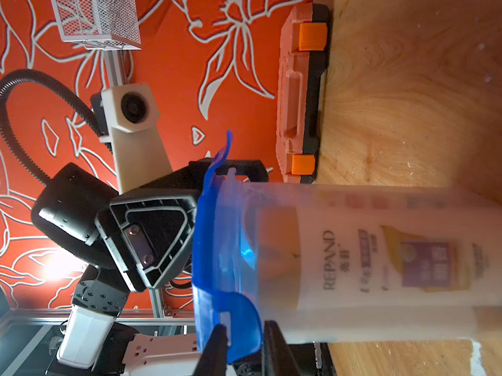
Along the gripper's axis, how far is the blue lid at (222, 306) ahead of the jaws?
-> 7 mm.
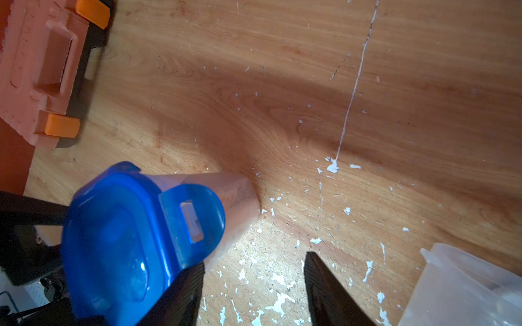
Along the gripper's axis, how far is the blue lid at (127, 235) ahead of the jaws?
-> 8 mm.
